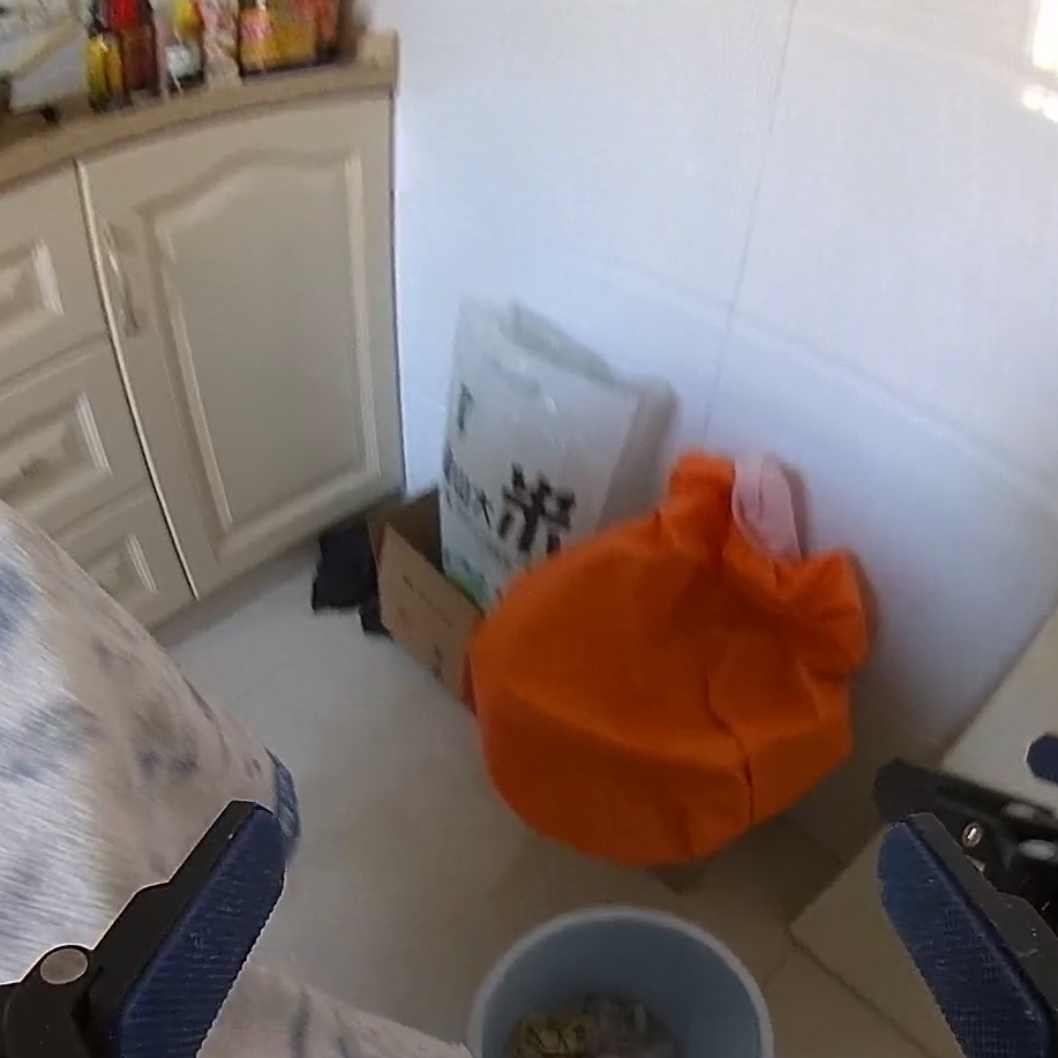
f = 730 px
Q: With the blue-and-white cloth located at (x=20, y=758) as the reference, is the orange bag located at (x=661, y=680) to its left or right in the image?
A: Right.
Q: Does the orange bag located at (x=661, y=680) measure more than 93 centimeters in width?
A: No.
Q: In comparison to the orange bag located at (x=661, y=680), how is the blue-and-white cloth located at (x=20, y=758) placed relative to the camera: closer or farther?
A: Closer.
